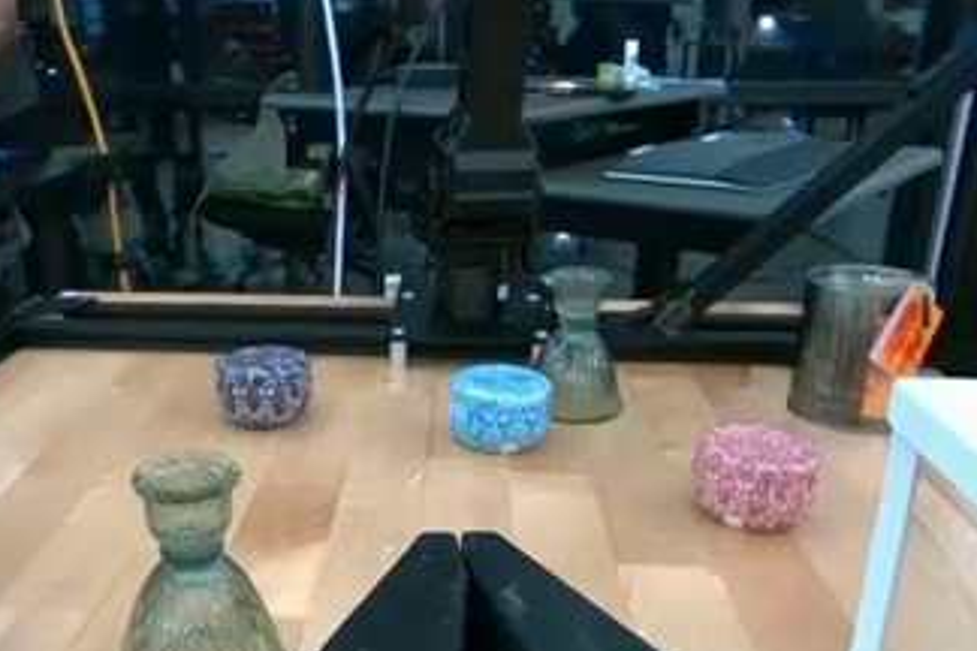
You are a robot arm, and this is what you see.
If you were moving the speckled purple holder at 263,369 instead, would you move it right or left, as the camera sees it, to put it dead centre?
right
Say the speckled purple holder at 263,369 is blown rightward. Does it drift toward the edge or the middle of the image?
the middle
